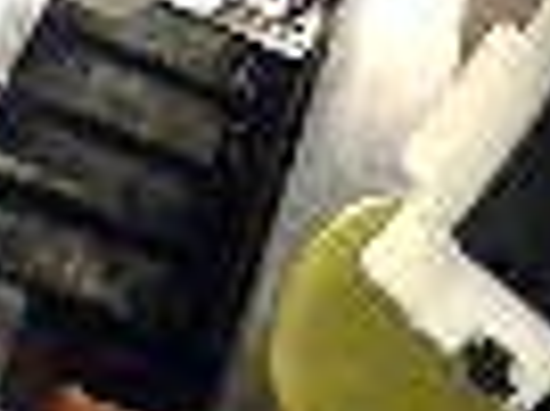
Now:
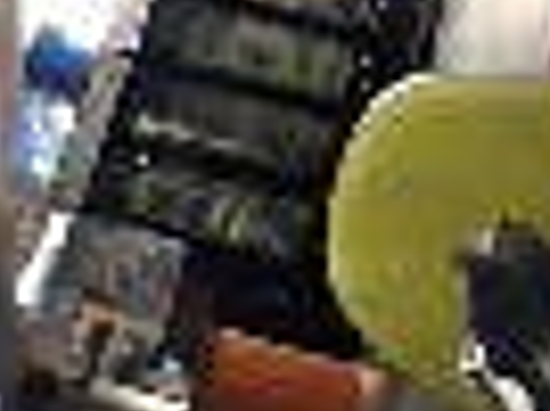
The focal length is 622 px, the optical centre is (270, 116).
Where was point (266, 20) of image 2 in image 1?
[140, 71]
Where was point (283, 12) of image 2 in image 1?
[158, 65]
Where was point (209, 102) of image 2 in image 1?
[72, 148]
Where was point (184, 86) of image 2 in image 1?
[49, 128]
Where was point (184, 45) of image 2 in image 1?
[52, 84]
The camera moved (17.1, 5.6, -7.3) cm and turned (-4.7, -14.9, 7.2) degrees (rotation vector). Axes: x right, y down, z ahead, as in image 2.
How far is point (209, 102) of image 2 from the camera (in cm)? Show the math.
Same point in image 1: (72, 148)
Lens distortion: too large to triangulate
Depth by eye ≈ 385.4 cm
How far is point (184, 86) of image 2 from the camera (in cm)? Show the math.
Same point in image 1: (49, 128)
Lens distortion: too large to triangulate
Depth by eye ≈ 384.8 cm
